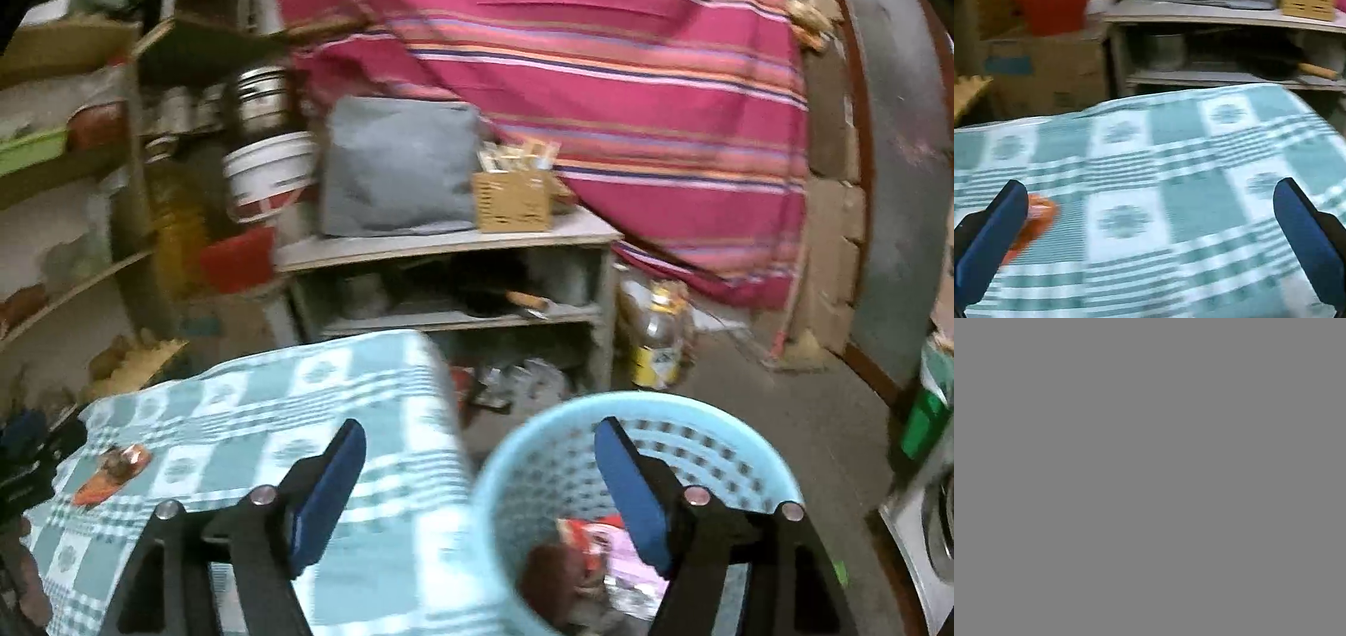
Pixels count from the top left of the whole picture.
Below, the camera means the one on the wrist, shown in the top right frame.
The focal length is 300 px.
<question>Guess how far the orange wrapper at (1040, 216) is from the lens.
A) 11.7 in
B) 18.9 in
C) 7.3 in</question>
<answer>A</answer>
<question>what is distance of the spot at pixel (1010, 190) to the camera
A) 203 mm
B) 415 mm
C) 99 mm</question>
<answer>C</answer>
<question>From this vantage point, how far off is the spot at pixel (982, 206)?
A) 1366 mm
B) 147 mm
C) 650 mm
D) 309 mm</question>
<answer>D</answer>
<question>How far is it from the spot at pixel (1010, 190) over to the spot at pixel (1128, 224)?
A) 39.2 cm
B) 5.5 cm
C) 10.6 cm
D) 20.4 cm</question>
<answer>D</answer>
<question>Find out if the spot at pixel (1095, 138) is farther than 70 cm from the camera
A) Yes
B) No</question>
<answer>B</answer>
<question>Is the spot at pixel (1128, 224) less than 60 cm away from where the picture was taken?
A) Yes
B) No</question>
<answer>A</answer>
